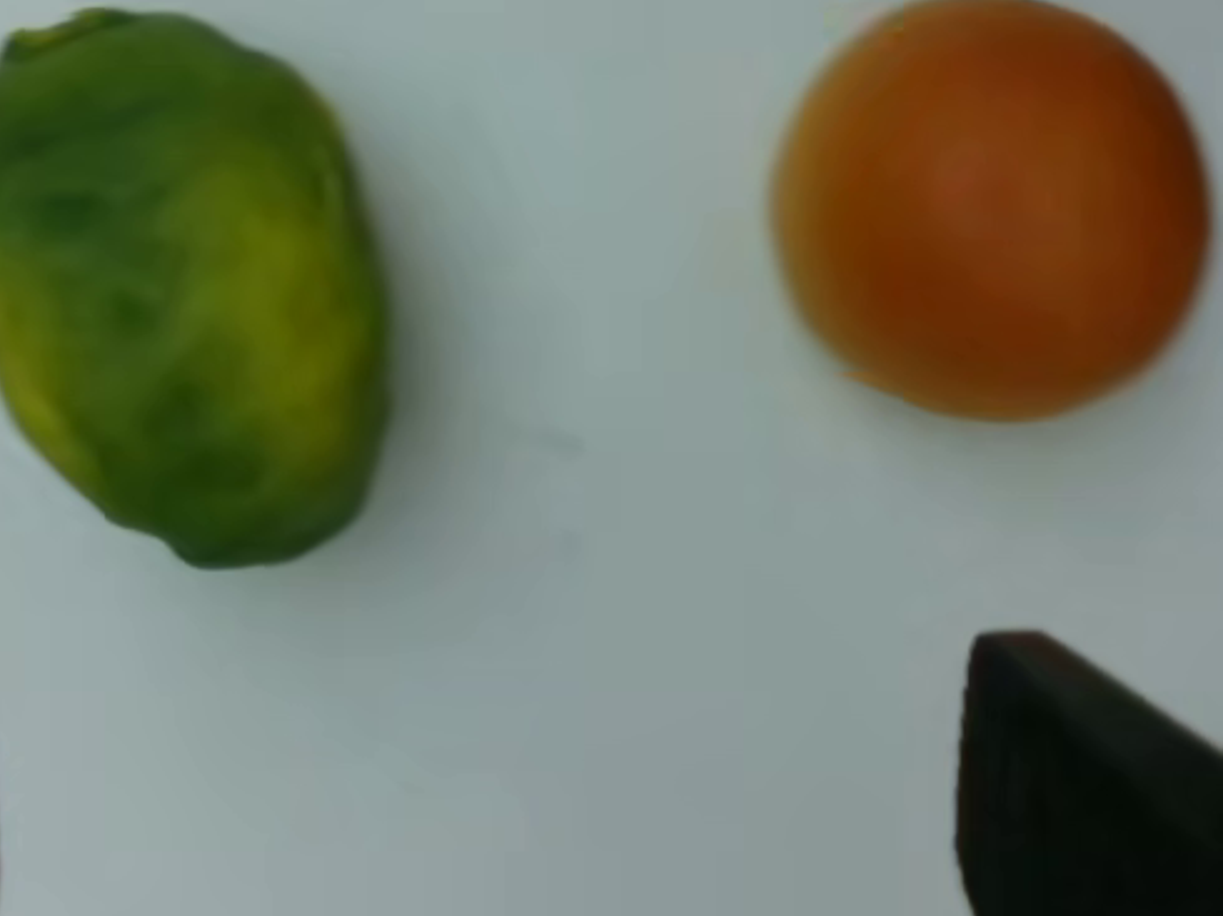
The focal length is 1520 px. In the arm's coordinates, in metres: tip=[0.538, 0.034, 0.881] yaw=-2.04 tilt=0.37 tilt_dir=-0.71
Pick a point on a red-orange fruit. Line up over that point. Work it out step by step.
Red-orange fruit: at (992, 205)
Spot straight below the gripper: (358, 519)
Error right in the picture ≈ 0.091 m
Error up in the picture ≈ 0.046 m
Picture right, in the arm's axes = (cos(yaw), sin(yaw)) = (cos(-2.04), sin(-2.04)) = (-0.452, -0.892)
Picture up, in the arm's axes = (-sin(yaw), cos(yaw)) = (0.892, -0.452)
Move = error right · picture right + error up · picture up = 0.091 · (-0.452, -0.892) + 0.046 · (0.892, -0.452) = (0.000, -0.102) m
New position = tip + move = (0.538, 0.034) + (0.000, -0.102) = (0.538, -0.068) m
Length of the move = √(0.000² + (-0.102)²) = 0.102 m
Already lined up (within 0.02 m)? 0.102 ≥ 0.02, so no
